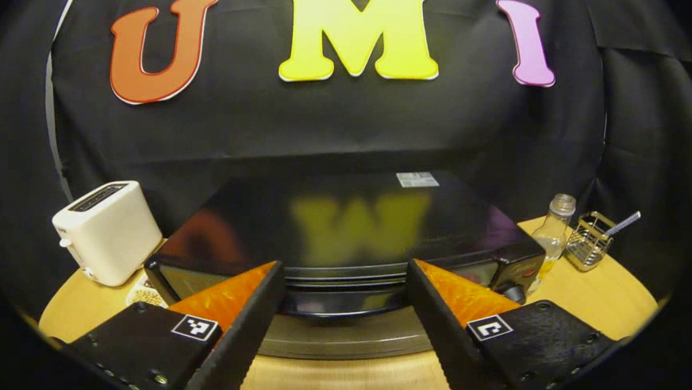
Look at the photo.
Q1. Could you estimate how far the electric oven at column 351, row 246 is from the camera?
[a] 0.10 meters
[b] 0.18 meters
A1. [b] 0.18 meters

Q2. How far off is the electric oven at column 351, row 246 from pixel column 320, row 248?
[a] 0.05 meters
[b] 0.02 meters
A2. [b] 0.02 meters

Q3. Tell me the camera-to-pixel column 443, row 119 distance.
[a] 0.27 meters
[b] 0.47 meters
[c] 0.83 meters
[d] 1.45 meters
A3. [b] 0.47 meters

